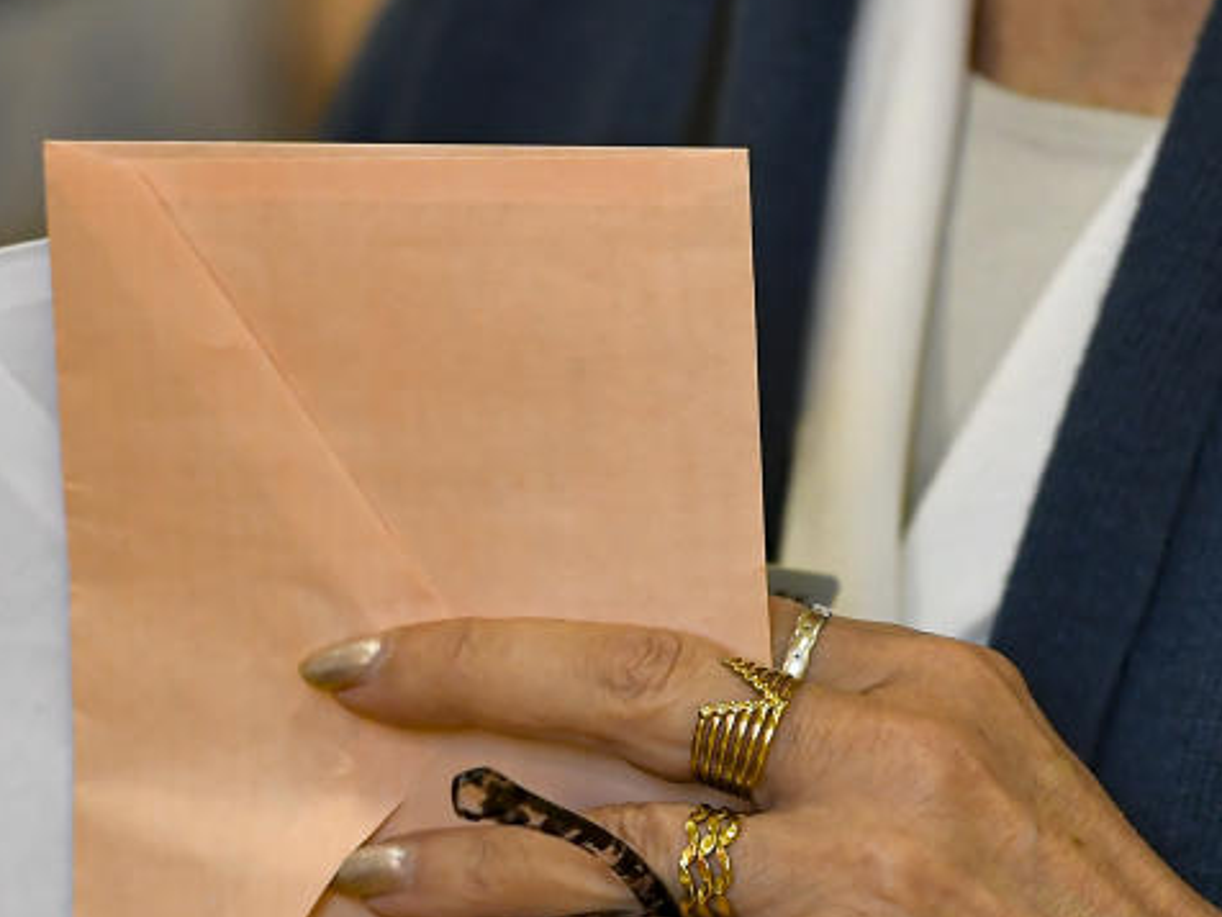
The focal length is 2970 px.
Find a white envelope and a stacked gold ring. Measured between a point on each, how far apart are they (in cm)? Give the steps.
White envelope: pixel (21, 769), depth ~ 47.8 cm
Stacked gold ring: pixel (740, 730), depth ~ 44.7 cm
Gap across the image ~ 11.6 cm
Depth gap = 47.8 - 44.7 = 3.1 cm
Distance = sqrt(gap across the image**2 + depth gap**2) = sqrt(11.6**2 + 3.1**2) = 12.0 cm
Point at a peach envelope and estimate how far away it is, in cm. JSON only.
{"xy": [347, 512], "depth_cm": 45.6}
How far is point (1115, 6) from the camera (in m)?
0.577
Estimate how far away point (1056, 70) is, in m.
0.586
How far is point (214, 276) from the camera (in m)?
0.450
